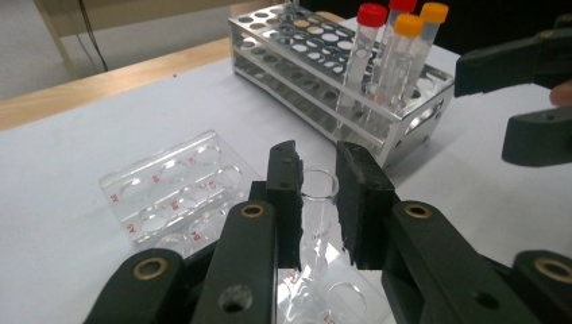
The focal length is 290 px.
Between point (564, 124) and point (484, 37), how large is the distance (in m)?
1.076

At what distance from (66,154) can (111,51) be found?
1943 mm

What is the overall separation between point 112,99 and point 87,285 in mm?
229

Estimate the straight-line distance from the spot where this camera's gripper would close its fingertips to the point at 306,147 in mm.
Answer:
193

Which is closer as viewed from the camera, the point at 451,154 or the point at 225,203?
the point at 225,203

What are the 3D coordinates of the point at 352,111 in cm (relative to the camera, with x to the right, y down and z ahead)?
(6.2, -4.7, 27.2)

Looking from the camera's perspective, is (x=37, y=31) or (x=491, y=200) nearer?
(x=491, y=200)

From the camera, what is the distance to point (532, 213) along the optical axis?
0.846ft

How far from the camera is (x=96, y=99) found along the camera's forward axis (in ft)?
1.240

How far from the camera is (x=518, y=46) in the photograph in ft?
0.491

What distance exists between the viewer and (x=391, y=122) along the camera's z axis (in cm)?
23.5

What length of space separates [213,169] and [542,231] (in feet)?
0.899

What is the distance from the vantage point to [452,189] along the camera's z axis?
274 millimetres

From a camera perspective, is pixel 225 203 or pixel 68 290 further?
pixel 68 290

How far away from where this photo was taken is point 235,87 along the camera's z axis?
0.378 metres

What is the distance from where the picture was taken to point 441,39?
1055mm

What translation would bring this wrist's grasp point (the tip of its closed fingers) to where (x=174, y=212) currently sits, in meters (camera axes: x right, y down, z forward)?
(-0.071, 0.026, 0.050)

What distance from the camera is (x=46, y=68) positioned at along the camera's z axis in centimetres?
170.9

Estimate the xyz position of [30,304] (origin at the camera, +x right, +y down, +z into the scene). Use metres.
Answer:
(-0.164, 0.091, 0.187)

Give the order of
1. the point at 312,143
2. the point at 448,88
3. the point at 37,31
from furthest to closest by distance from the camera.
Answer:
the point at 37,31 > the point at 312,143 > the point at 448,88

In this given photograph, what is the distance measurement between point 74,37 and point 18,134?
128.5 cm

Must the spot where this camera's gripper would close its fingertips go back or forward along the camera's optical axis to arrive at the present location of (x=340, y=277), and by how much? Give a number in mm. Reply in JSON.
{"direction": "forward", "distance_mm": 28}

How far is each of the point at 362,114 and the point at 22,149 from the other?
32.7cm

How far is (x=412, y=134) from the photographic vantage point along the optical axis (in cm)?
26.8

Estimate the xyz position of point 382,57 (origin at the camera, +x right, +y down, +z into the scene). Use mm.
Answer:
(90, -98, 274)

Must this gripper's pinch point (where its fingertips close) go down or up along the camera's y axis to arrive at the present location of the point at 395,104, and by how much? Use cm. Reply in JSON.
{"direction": "up", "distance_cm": 4.9}

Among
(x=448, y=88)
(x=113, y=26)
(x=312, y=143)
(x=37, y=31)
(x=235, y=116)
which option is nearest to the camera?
(x=448, y=88)
